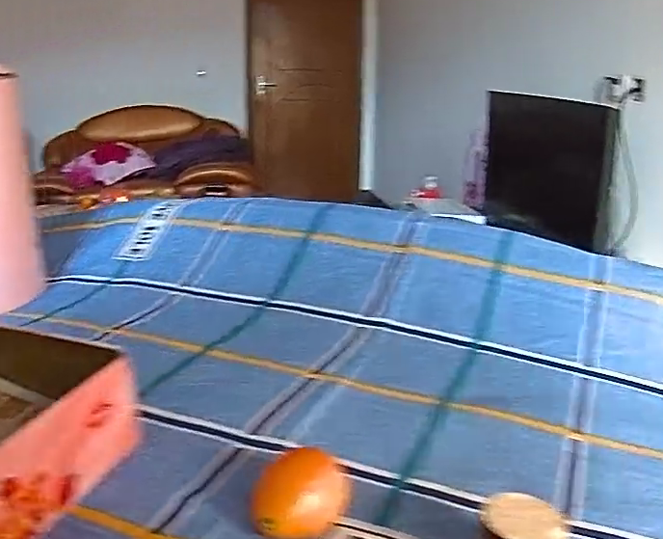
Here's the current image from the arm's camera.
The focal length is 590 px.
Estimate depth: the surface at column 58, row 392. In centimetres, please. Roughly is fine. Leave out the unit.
30
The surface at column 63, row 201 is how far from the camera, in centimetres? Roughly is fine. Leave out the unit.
314
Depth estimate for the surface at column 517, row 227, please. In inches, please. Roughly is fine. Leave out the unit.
78
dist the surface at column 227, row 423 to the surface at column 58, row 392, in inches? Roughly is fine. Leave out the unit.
4
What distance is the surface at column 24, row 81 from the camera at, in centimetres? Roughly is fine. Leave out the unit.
383
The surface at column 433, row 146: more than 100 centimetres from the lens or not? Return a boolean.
True
